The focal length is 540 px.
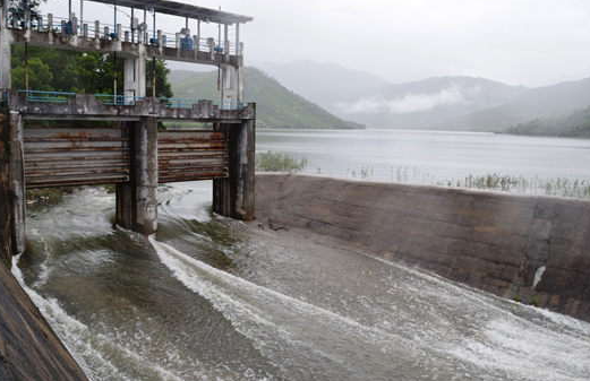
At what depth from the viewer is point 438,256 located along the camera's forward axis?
20510 mm

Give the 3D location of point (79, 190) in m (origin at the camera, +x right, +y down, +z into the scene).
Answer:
(-14.67, 0.01, 36.81)

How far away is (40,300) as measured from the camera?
15.3 m

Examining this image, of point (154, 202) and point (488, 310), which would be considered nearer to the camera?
point (488, 310)

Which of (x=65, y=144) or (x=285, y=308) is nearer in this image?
(x=285, y=308)

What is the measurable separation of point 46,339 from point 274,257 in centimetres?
1261

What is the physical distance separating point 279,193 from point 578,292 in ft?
53.3

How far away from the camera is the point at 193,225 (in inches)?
1037

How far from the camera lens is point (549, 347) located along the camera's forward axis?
13905 mm

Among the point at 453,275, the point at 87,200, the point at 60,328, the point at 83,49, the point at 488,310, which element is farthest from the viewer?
the point at 87,200

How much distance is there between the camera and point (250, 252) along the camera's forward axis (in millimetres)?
22143

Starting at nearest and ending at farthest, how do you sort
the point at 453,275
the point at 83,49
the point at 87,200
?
the point at 453,275
the point at 83,49
the point at 87,200

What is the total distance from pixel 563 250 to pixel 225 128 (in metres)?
17.5

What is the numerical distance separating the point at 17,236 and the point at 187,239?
6718mm

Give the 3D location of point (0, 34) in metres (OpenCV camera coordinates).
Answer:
(-12.03, -6.38, 22.25)

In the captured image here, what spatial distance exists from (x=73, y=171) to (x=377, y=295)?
46.1ft

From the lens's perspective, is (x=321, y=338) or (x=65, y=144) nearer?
(x=321, y=338)

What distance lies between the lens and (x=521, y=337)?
14502 mm

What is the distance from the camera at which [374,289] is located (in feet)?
59.3

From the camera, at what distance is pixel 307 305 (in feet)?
52.8

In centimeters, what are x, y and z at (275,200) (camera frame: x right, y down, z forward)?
(-104, 56, 2902)

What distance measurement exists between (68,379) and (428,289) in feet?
42.5

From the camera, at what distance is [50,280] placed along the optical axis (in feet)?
56.8
